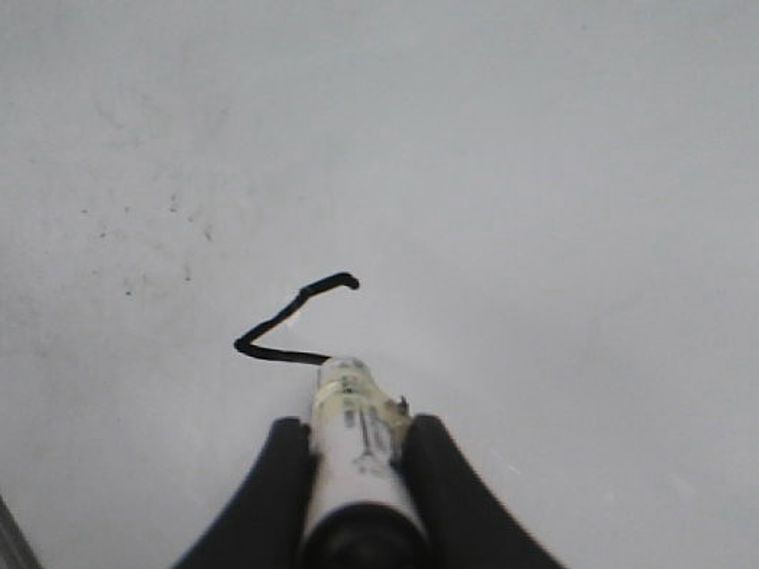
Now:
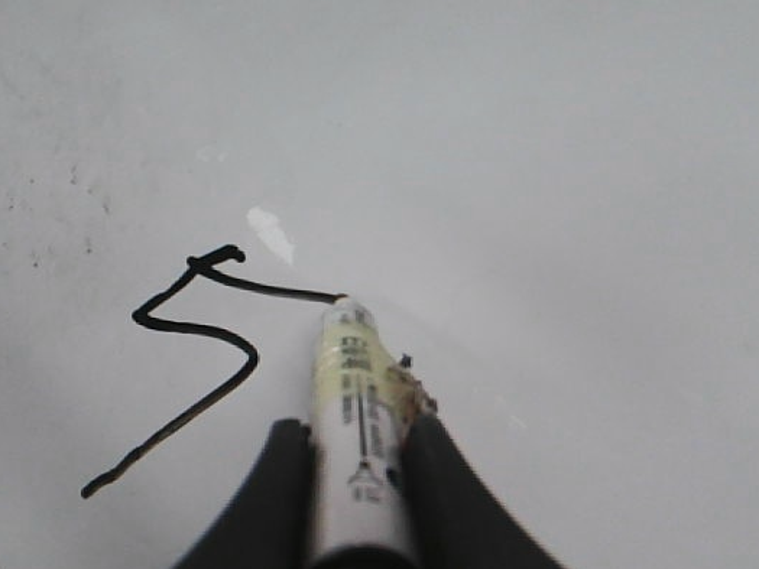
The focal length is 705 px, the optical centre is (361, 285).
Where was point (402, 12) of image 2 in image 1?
[527, 45]
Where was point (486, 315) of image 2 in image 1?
[632, 345]
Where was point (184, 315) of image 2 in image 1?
[291, 344]
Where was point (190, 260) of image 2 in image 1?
[302, 287]
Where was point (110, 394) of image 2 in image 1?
[207, 428]
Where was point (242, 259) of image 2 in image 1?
[355, 286]
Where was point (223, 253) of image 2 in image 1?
[336, 280]
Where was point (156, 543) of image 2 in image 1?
out of view
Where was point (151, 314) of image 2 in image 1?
[254, 342]
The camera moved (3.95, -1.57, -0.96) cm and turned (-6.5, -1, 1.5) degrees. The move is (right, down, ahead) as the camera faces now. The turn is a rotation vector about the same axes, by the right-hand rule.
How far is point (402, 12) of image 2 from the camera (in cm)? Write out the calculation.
Same point in image 1: (527, 45)
Lens distortion: small
With the camera's turn undone = (527, 45) rotated by (6.5, 1, -1.5) degrees = (541, -54)
Parallax in x = 541 - 402 = 139 px
Pixels from centre = 541 - 361 = 180 px
Depth = (focal length · move right - pixels from centre · move ahead) / parallax = (705 · 3.95 - 180 · (-0.96)) / 139 = (2784.75 - (-172.8)) / 139 = 2957.55 / 139 = 21.3 cm
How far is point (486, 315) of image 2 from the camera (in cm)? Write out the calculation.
Same point in image 1: (632, 345)
Lens distortion: small
With the camera's turn undone = (632, 345) rotated by (6.5, 1, -1.5) degrees = (646, 258)
Parallax in x = 646 - 486 = 160 px
Pixels from centre = 646 - 361 = 285 px
Depth = (focal length · move right - pixels from centre · move ahead) / parallax = (705 · 3.95 - 285 · (-0.96)) / 160 = (2784.75 - (-273.6)) / 160 = 3058.35 / 160 = 19.1 cm
